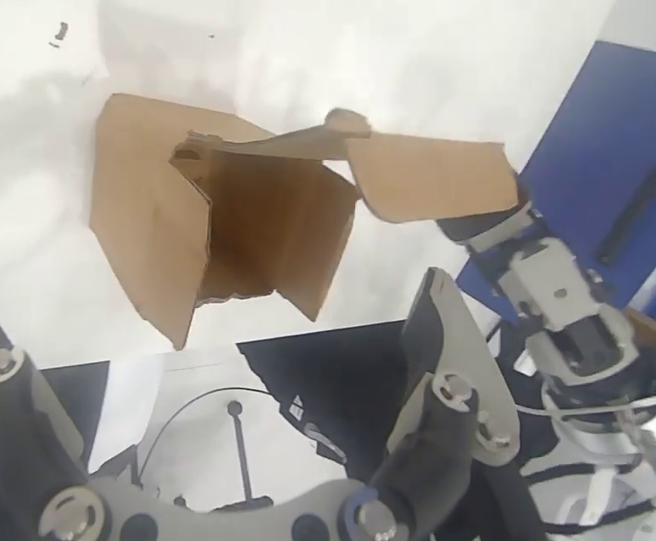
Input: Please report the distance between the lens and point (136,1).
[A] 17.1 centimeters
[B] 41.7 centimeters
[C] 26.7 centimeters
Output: A
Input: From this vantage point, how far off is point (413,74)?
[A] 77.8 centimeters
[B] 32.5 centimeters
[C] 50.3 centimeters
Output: B
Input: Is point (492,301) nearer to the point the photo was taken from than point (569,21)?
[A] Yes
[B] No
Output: B
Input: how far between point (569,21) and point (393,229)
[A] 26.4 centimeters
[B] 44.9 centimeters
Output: A
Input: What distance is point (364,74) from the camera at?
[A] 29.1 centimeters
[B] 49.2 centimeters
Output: A
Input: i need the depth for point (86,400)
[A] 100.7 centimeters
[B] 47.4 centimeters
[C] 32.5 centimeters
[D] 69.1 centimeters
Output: D
